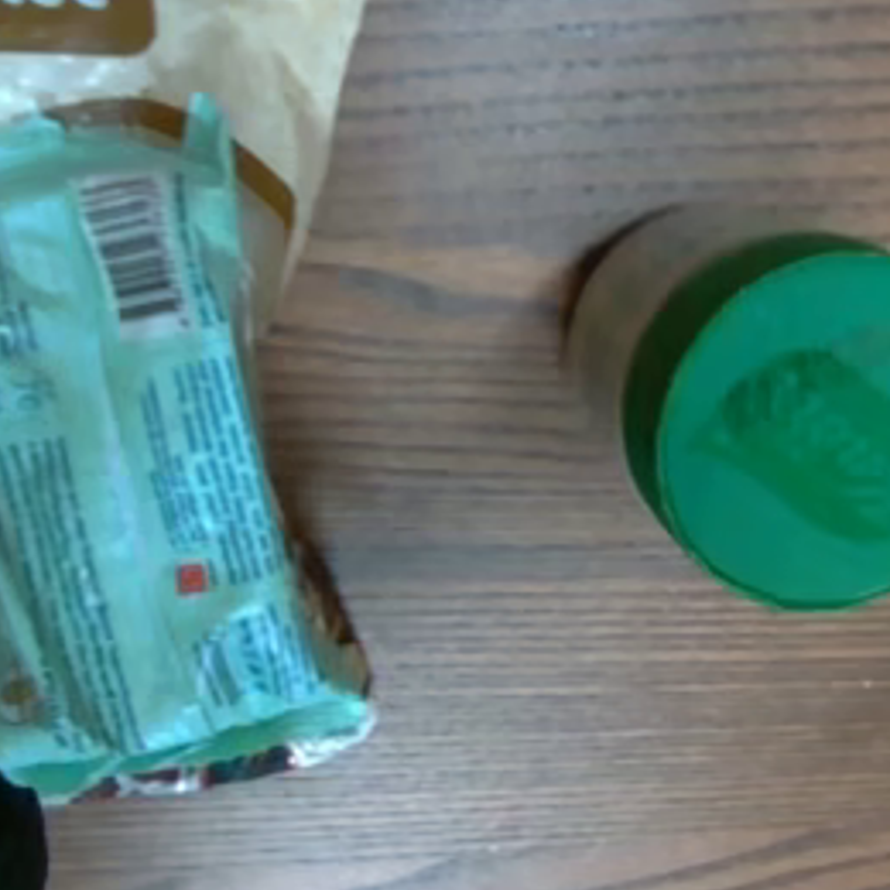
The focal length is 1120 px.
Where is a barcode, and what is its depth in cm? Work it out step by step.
Position in the image: (121, 200)
Edge pixels: (119, 177), (144, 329)
Apparent size = √((144 - 119)² + (329 - 177)²) = 154 px
True size ≈ 2.6 cm
Distance = focal length · true size / apparent size = 1120 · 2.6 / 154 = 18.9 cm
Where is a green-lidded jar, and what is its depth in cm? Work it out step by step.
Position in the image: (789, 367)
Edge pixels: (703, 561), (862, 243)
Apparent size = √((862 - 703)² + (561 - 243)²) = 356 px
True size ≈ 6.0 cm
Distance = focal length · true size / apparent size = 1120 · 6.0 / 356 = 18.9 cm
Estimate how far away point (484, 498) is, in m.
0.272
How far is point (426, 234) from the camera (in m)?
0.252
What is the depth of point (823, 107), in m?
0.261
